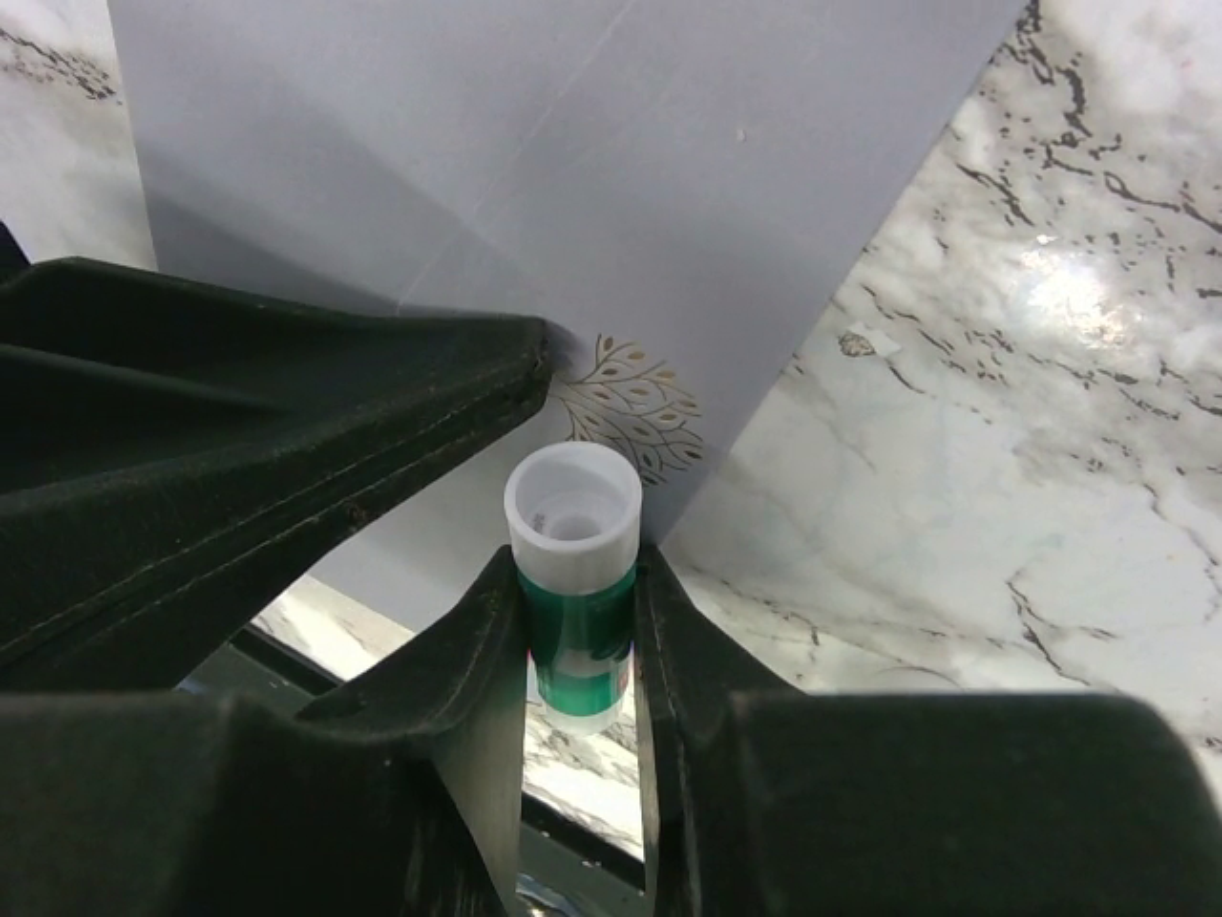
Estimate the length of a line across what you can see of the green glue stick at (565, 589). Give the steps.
Physical size ≈ 1.7 cm
Edges: (524, 589), (631, 589)
Apparent size = 631 - 524 = 107 px
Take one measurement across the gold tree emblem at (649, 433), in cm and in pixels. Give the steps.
Physical size ≈ 2.3 cm
Edges: (589, 373), (685, 469)
Apparent size = √((685 - 589)² + (469 - 373)²) = 136 px
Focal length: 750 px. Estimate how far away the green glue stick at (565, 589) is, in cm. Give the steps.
Distance = focal length × physical size / apparent size = 750 × 1.7 / 107 = 11.9 cm
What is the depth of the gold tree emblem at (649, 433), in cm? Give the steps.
Distance = focal length × physical size / apparent size = 750 × 2.3 / 136 = 12.7 cm
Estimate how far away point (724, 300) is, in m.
0.105
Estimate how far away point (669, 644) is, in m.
0.095
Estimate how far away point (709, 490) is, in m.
0.131
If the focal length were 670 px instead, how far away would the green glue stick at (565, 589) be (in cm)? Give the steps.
Distance = focal length × physical size / apparent size = 670 × 1.7 / 107 = 10.6 cm
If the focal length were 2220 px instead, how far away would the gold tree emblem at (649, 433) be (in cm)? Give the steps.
Distance = focal length × physical size / apparent size = 2220 × 2.3 / 136 = 37.5 cm
